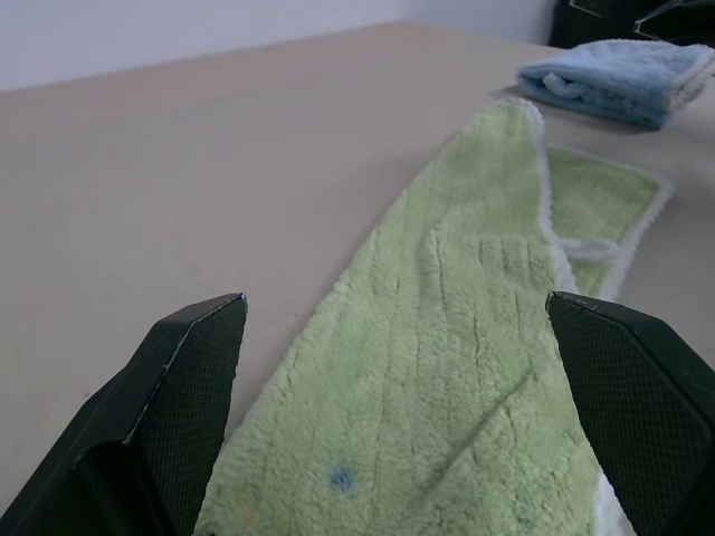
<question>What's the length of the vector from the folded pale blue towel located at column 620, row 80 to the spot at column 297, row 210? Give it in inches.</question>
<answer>13.4 in.</answer>
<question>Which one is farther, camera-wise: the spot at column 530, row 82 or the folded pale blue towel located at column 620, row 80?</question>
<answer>The spot at column 530, row 82.</answer>
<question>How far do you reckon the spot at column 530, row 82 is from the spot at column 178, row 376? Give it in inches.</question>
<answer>20.3 in.</answer>
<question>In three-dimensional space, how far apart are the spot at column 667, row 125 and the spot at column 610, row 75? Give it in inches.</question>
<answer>2.8 in.</answer>
